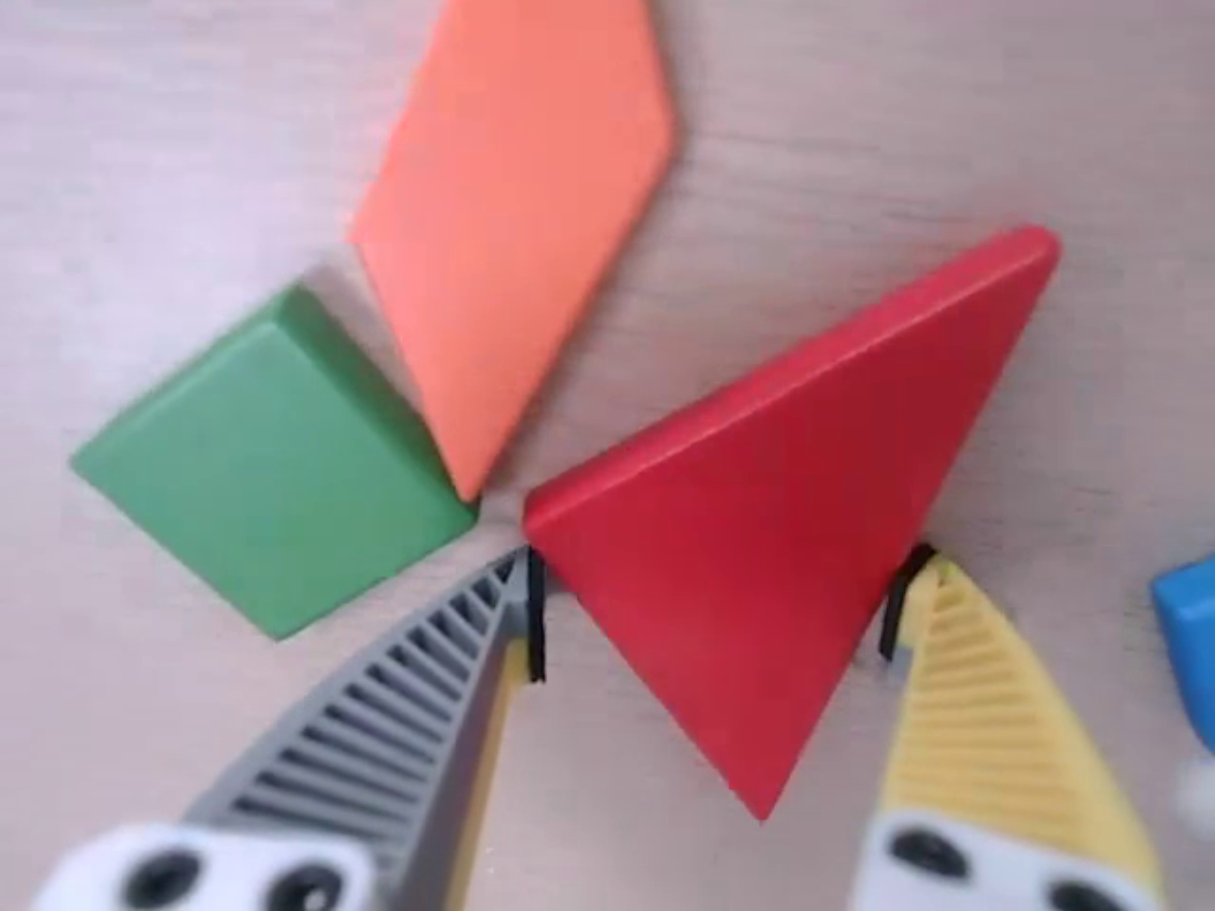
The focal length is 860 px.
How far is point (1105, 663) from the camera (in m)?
0.127
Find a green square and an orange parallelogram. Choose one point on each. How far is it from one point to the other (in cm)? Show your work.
Green square: at (268, 467), depth ~ 10.3 cm
Orange parallelogram: at (511, 211), depth ~ 9.3 cm
Difference in the image plane ~ 4.1 cm
Depth difference = 10.3 - 9.3 = 1.0 cm
Total distance = sqrt(difference in the image plane**2 + depth difference**2) = sqrt(4.1**2 + 1.0**2) = 4.2 cm
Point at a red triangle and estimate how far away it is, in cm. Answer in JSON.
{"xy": [779, 513], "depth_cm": 11.0}
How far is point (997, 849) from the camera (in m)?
0.071
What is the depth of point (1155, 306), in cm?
9.9
